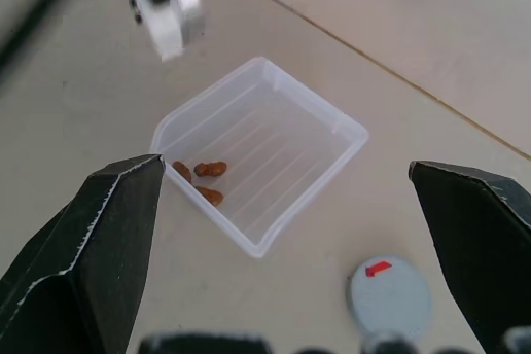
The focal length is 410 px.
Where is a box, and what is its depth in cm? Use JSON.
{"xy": [322, 141], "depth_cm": 30.7}
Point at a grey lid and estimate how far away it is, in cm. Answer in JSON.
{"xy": [390, 297], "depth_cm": 23.6}
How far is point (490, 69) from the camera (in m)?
0.37
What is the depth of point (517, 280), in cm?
6.7
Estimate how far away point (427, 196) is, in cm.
9.7
